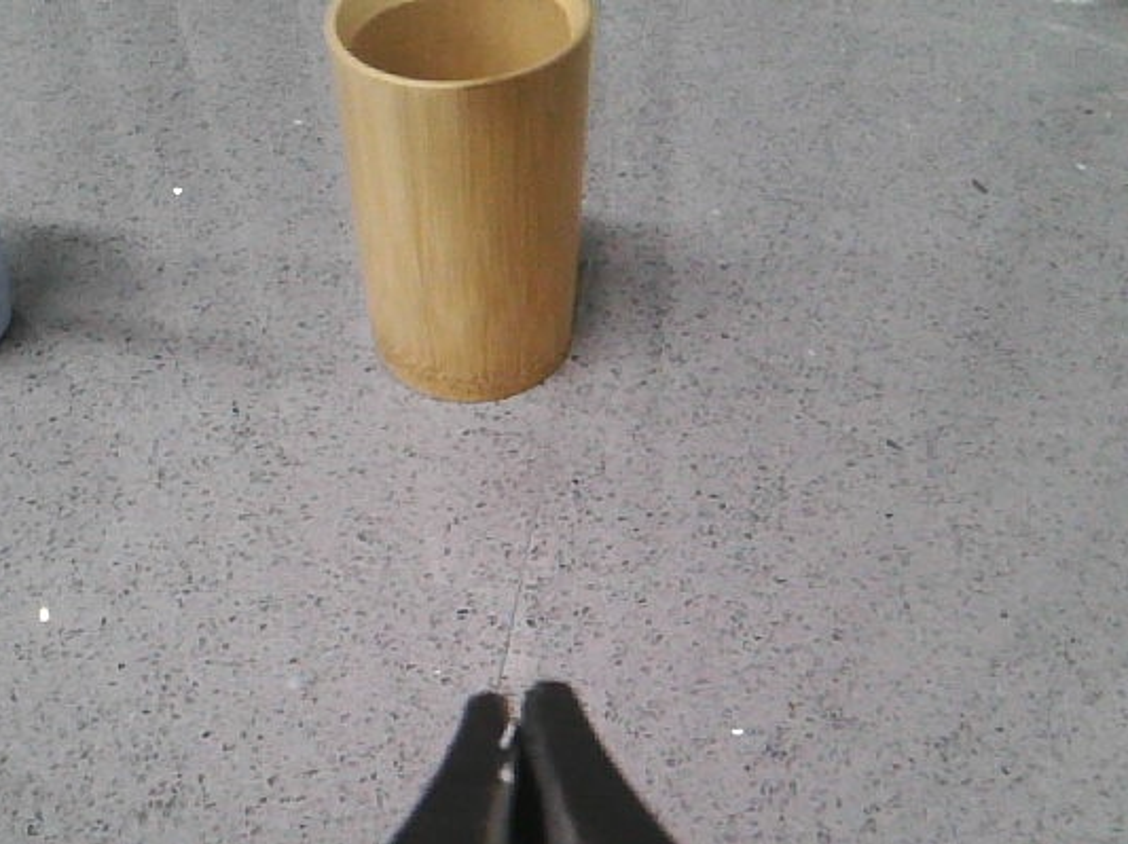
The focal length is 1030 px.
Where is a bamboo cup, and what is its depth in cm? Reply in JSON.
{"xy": [462, 94], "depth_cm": 28.4}
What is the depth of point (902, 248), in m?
0.449
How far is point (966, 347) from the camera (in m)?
0.409
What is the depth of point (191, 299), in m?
0.429
